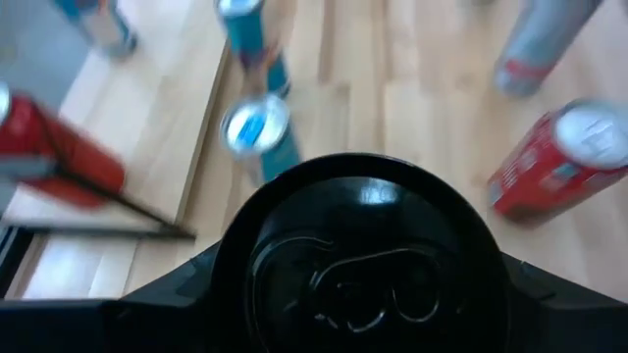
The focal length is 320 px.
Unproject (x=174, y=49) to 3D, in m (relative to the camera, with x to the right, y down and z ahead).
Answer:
(-0.188, -0.171, 0.415)

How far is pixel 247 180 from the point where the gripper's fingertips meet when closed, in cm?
27.3

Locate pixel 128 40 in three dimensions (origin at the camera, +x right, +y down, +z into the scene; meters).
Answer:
(-0.245, -0.180, 0.409)

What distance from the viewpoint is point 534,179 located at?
240 millimetres

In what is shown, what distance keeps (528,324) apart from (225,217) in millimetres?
322

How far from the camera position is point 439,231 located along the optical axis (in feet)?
0.251

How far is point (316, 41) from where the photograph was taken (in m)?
0.454

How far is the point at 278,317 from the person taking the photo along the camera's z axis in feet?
0.246

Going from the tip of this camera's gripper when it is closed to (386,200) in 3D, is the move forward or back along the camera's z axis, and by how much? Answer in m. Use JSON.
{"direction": "back", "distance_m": 0.030}

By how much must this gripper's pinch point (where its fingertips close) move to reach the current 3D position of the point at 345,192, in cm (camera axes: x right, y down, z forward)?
(-0.3, -1.6, -2.8)

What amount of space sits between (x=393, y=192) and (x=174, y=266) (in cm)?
31.6

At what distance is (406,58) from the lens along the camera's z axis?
0.420 metres

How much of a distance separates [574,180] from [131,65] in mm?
486

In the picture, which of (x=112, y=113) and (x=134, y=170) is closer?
(x=134, y=170)

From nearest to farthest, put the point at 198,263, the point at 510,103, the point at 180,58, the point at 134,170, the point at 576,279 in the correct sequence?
1. the point at 198,263
2. the point at 576,279
3. the point at 134,170
4. the point at 510,103
5. the point at 180,58

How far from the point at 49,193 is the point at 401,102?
0.372m

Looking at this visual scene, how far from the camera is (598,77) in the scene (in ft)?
1.218

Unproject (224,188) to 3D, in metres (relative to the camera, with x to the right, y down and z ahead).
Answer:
(-0.107, 0.011, 0.366)

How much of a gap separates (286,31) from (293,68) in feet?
0.252

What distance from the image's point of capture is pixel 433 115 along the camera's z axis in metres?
0.376

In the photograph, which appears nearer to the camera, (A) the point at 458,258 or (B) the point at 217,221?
(A) the point at 458,258

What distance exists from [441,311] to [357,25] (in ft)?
1.516

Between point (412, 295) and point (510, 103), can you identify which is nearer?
point (412, 295)

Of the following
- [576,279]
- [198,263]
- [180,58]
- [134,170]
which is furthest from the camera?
[180,58]

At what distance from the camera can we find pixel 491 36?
0.419 meters

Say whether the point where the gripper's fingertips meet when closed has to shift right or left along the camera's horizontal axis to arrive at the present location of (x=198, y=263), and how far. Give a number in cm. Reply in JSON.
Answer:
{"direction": "left", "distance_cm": 3.7}

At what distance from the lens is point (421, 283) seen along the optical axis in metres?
0.074
